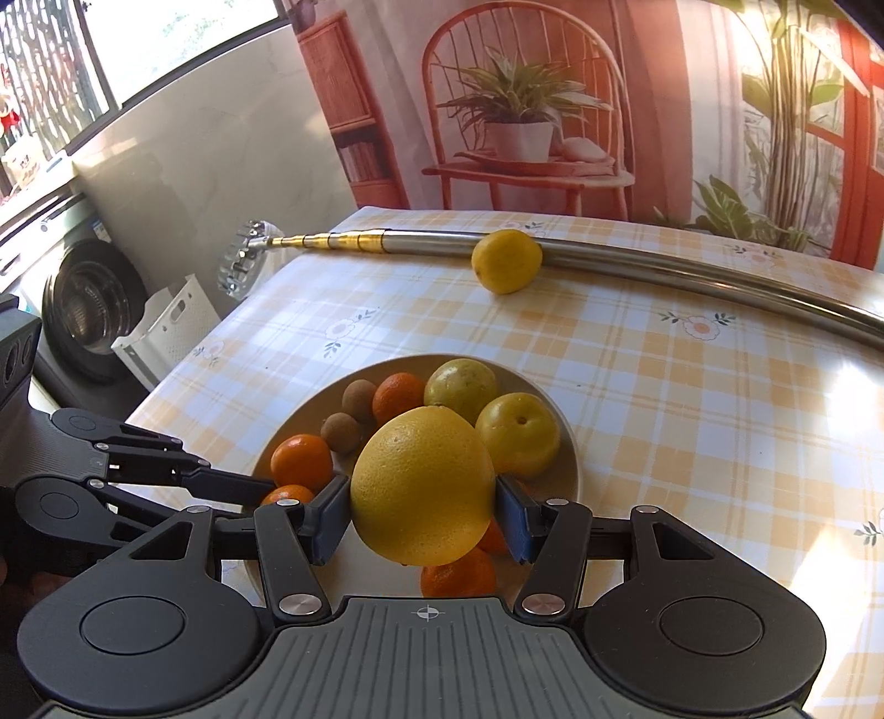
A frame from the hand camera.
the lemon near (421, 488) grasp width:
4 cm
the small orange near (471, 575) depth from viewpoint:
16 cm
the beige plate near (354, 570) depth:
21 cm
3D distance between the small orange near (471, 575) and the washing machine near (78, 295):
160 cm
